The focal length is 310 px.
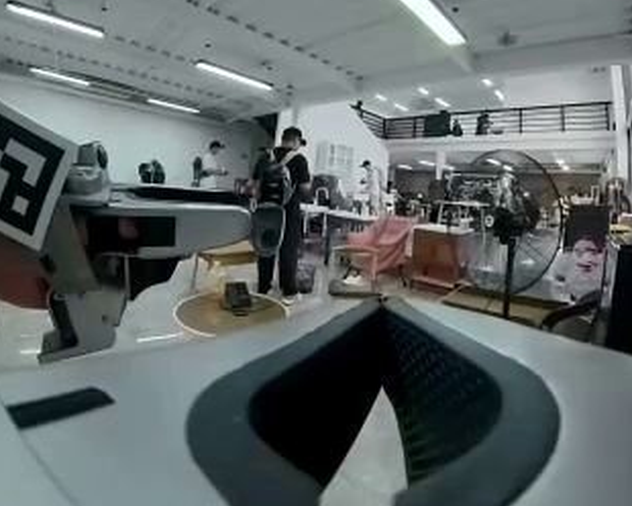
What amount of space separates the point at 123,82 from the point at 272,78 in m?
3.169

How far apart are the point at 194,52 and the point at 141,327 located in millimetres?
3635

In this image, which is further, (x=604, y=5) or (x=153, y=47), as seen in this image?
(x=153, y=47)

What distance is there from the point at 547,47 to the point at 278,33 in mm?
3181

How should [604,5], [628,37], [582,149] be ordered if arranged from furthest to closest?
[582,149] → [628,37] → [604,5]

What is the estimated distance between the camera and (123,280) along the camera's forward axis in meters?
0.195

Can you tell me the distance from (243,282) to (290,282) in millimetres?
1061

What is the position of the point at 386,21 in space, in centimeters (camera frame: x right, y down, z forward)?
(63.5, -229.6, 244.9)

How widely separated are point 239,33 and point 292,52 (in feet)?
2.453

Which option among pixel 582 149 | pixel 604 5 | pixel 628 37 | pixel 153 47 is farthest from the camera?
pixel 582 149

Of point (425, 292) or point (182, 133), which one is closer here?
point (425, 292)

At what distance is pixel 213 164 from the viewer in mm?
6059

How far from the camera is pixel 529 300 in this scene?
108.08 inches

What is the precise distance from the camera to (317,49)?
133.77 inches

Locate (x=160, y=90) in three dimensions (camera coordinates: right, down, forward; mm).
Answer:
(-3250, -2955, 5430)

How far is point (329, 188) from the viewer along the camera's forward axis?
511.2 centimetres

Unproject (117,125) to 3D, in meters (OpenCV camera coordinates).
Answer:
(-4.164, -2.270, 5.627)

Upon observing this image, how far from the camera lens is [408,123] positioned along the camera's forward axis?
518.1 centimetres

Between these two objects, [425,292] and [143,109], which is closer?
[425,292]

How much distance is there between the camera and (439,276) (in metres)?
3.570

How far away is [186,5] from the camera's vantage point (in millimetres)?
2533

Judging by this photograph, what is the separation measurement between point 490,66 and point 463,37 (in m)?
1.111

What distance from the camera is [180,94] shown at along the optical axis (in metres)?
5.551
